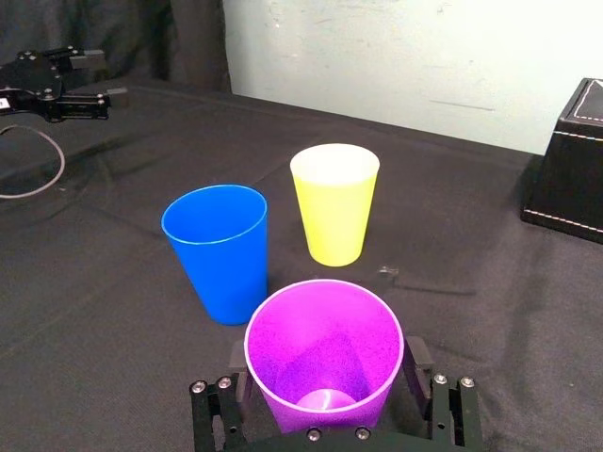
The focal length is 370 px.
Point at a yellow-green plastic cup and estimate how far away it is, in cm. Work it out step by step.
Pixel: (334, 174)
Edge pixels: (315, 259), (339, 144)
Size in pixels = sqrt((339 - 315)**2 + (259 - 144)**2) = 117 px
Real size ~ 9.3 cm
Distance = focal length * real size / size in pixels = 370 * 9.3 / 117 = 29.4 cm
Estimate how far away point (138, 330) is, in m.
0.259
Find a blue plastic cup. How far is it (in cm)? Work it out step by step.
Pixel: (214, 226)
Edge pixels: (214, 185), (214, 319)
Size in pixels = 319 - 185 = 134 px
Real size ~ 9.2 cm
Distance = focal length * real size / size in pixels = 370 * 9.2 / 134 = 25.4 cm
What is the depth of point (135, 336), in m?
0.254
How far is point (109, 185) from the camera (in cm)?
42.9
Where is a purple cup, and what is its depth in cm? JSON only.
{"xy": [325, 339], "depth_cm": 18.4}
